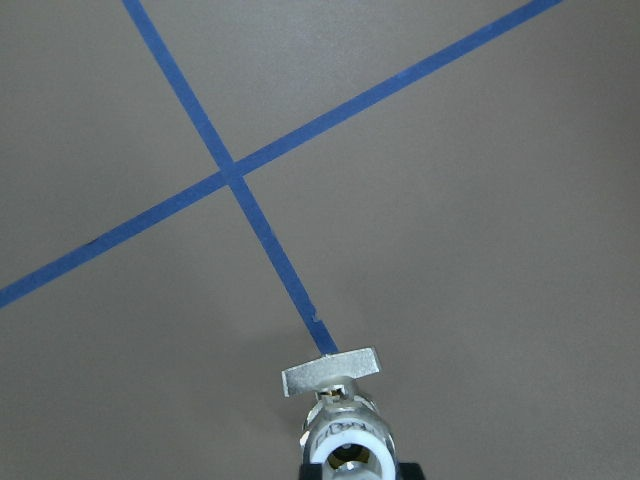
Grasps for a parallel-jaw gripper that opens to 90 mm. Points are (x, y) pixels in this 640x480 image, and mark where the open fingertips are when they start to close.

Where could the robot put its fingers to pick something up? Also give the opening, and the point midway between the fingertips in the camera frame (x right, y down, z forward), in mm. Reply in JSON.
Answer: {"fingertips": [[324, 329], [336, 407]], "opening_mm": 42, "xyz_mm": [6, 71, 251]}

